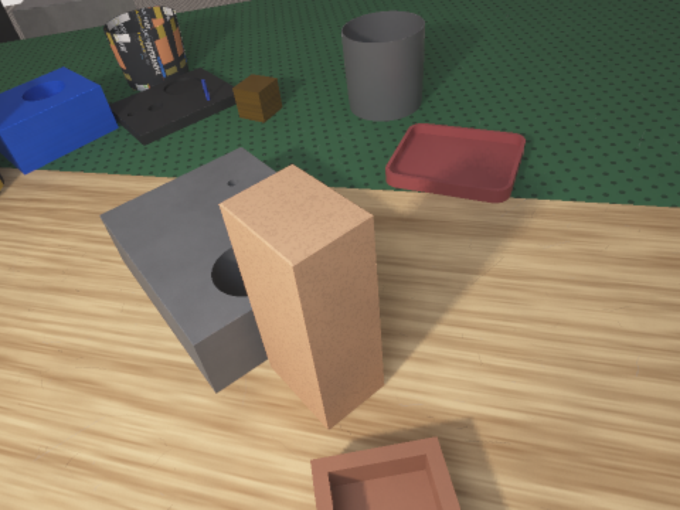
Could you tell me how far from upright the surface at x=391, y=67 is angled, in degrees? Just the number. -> 1
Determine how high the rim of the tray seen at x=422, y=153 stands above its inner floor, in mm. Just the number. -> 10
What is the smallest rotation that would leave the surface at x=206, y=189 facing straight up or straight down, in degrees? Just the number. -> 0
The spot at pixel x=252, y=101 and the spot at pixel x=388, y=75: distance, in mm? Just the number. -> 152
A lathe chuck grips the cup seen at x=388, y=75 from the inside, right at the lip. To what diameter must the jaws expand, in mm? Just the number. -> 81
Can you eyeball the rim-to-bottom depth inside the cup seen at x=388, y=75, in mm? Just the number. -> 79
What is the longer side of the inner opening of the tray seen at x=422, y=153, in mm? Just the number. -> 102
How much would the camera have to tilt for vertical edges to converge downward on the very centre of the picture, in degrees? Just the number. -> 47
